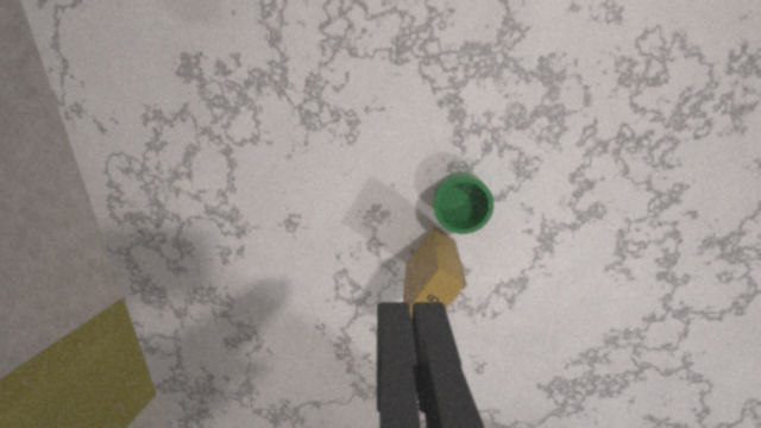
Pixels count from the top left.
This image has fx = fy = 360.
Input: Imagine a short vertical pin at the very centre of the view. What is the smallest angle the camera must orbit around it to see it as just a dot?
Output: 18 degrees
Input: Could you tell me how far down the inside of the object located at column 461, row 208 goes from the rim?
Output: 2cm
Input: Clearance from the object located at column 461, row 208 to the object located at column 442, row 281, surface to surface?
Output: 1cm
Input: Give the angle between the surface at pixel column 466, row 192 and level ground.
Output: 0 degrees
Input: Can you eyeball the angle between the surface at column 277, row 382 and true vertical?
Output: 90 degrees
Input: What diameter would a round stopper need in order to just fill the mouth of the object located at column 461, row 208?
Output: 4cm
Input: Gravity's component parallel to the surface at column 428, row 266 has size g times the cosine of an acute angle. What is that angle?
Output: 0 degrees
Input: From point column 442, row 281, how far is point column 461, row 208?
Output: 8cm
